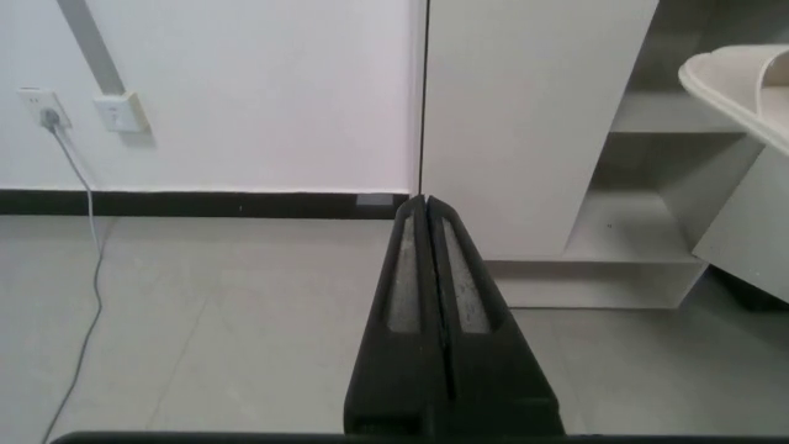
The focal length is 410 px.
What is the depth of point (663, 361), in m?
0.722
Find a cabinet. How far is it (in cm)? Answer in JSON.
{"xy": [530, 111], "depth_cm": 51.5}
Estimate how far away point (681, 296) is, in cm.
77.2
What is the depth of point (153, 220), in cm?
95.1
